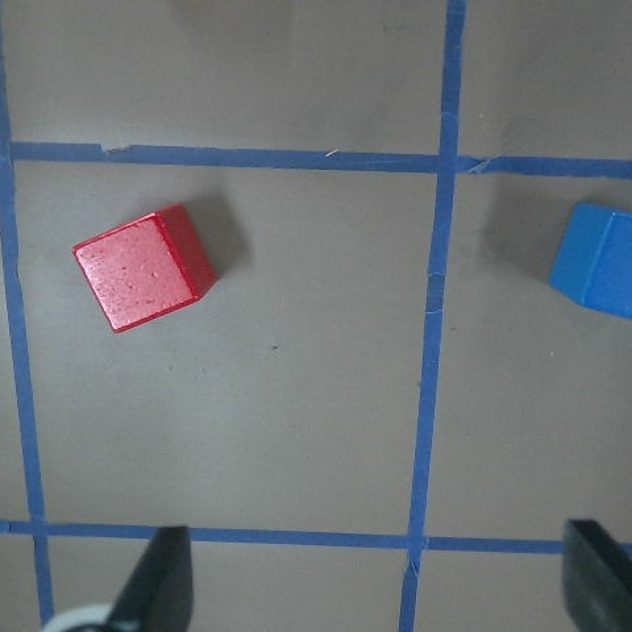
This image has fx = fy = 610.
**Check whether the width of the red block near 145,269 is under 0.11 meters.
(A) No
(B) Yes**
B

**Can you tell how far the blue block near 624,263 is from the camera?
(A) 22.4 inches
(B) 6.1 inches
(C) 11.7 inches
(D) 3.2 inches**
C

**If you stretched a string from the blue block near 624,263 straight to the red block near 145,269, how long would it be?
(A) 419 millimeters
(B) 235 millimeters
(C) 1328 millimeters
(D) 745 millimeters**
B

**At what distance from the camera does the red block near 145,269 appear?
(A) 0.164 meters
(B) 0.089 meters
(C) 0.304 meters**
C

